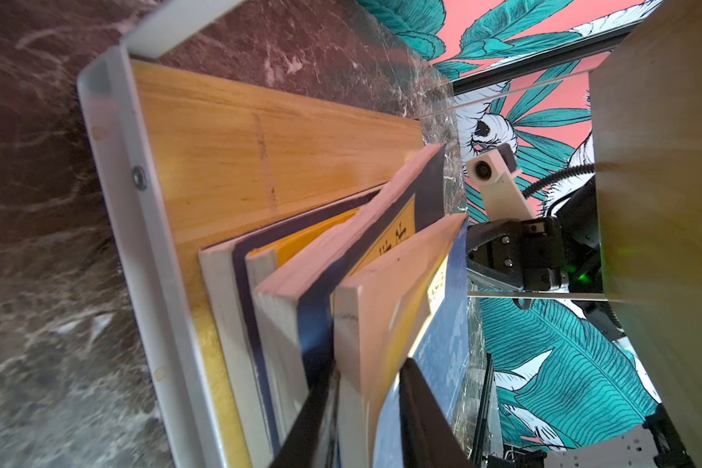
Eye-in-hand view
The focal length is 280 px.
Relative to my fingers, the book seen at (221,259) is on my left.
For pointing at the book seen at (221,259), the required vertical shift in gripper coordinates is up.
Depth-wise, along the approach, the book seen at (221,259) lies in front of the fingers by 2 centimeters.
